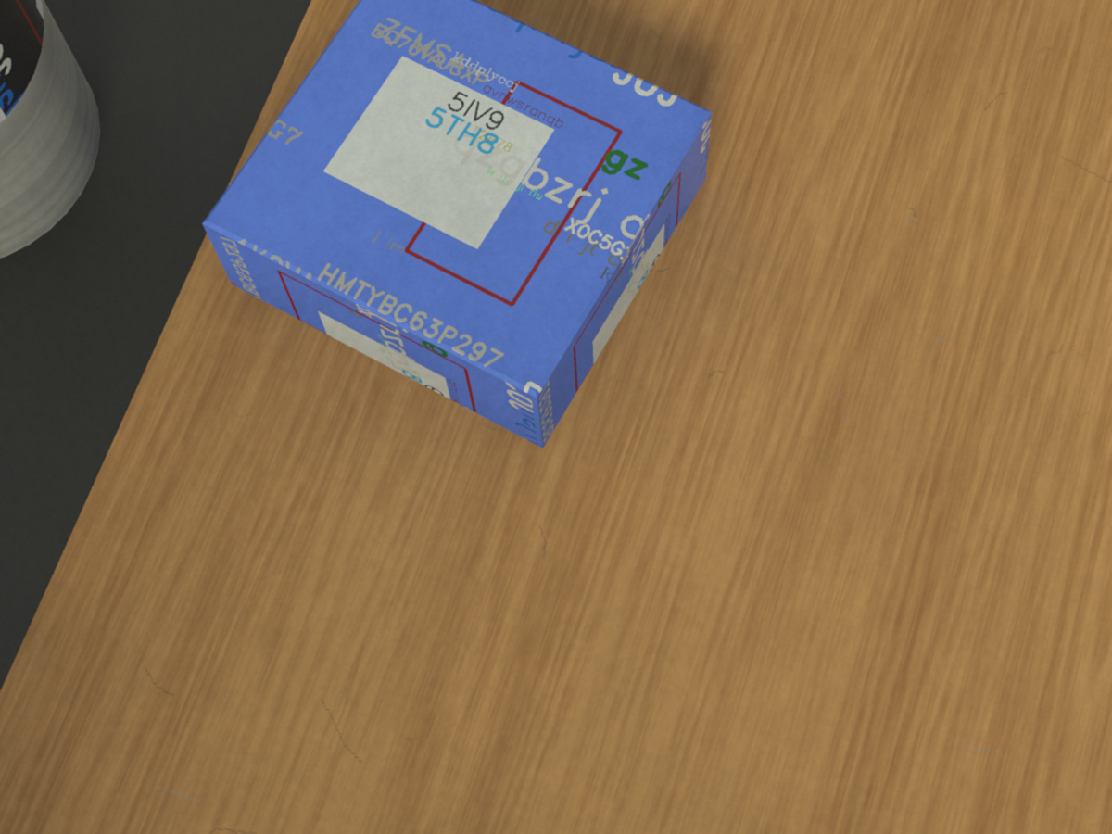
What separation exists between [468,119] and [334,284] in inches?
1.70

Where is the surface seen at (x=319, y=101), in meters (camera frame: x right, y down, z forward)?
(-0.047, -0.062, 0.348)

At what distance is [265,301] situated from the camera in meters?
0.36

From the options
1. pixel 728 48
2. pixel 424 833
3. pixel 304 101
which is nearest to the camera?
pixel 424 833

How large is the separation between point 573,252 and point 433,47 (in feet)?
0.18

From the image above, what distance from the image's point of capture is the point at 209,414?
357 mm

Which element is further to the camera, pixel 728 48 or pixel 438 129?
pixel 728 48

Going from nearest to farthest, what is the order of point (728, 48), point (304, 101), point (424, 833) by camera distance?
point (424, 833) < point (304, 101) < point (728, 48)

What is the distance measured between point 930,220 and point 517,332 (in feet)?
0.32

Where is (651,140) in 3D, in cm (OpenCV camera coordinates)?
(1.9, -5.4, 34.3)

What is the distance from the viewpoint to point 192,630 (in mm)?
341

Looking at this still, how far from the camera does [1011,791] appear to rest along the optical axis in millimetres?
325

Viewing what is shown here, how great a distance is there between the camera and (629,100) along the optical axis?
346 mm

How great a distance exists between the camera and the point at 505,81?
34.9cm

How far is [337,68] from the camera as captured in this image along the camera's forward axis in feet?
1.15

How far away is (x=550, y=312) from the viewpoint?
0.33 meters

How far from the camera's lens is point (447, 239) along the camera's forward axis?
1.104 feet

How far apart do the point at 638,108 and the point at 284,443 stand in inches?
3.83

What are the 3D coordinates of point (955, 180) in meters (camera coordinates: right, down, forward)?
(0.084, -0.050, 0.370)

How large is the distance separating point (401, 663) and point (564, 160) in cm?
10.2

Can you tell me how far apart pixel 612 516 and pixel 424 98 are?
90mm
